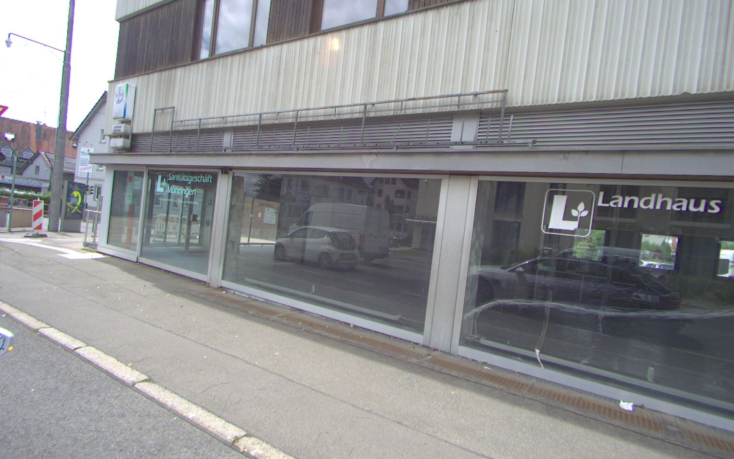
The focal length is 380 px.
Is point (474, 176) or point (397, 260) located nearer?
point (474, 176)

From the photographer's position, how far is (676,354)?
5.98 meters

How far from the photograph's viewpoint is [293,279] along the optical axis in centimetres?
904

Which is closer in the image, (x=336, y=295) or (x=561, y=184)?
(x=561, y=184)

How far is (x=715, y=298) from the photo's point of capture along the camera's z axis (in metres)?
11.6

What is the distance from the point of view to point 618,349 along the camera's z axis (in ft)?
19.1

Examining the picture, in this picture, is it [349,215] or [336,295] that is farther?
[349,215]

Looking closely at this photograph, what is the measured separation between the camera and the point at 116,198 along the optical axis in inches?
392

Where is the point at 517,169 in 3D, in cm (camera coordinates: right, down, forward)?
(168, -76, 426)

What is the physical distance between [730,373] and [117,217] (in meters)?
12.9

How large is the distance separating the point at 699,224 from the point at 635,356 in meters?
9.28

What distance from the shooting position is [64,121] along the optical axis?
18.6 meters

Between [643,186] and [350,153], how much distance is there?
11.7 feet

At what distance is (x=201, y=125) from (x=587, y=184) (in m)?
7.15

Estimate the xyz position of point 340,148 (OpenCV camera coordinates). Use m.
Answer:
(-0.43, -1.36, 5.84)

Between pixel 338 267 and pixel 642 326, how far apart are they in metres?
8.05

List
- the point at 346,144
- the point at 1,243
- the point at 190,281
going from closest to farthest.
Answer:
the point at 346,144
the point at 190,281
the point at 1,243

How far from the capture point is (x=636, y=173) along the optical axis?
3.70 metres

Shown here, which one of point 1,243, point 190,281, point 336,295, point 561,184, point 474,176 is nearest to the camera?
point 561,184

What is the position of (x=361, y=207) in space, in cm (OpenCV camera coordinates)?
(-21, -99, 1194)

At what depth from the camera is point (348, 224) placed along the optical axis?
12.1m

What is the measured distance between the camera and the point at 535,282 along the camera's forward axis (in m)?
9.89

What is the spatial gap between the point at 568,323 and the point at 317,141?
5.89 m
